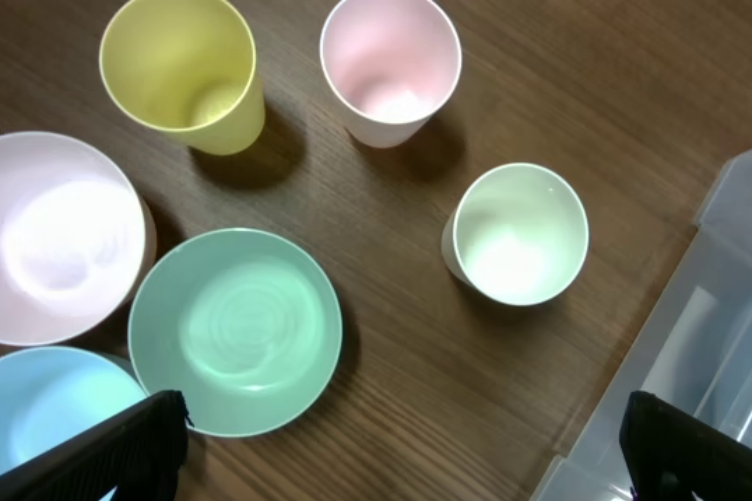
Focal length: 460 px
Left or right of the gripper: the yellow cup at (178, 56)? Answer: Left!
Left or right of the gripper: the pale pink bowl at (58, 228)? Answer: Left!
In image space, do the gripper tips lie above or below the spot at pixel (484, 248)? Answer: Below.
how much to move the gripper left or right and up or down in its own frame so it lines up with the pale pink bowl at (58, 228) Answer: 229 millimeters to the left and 43 millimeters down.
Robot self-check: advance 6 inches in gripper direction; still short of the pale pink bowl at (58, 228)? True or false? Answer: True
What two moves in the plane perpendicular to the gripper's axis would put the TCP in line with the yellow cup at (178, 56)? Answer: 139 millimeters to the left and 59 millimeters up.
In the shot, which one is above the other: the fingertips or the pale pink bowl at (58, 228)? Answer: The pale pink bowl at (58, 228).
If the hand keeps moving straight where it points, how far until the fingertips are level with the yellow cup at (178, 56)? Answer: Roughly 227 millimeters.
